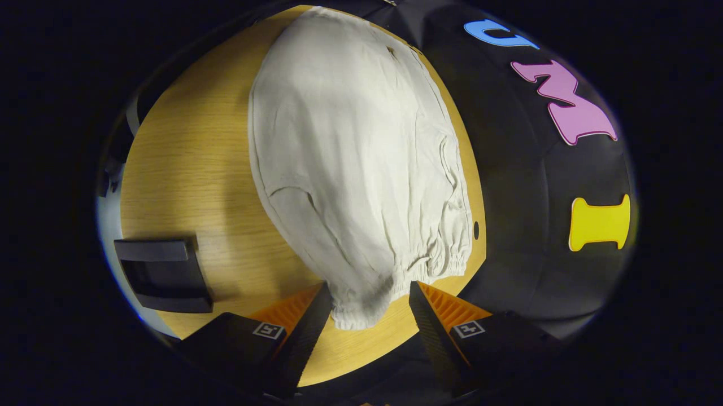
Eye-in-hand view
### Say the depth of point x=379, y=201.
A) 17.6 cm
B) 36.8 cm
A

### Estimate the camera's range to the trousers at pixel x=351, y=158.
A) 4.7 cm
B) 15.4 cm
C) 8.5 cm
B

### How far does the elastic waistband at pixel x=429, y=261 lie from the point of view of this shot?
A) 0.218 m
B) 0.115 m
A

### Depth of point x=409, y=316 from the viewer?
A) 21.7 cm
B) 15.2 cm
A

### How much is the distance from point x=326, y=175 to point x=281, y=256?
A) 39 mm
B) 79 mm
B

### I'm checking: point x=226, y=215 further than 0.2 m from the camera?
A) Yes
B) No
B

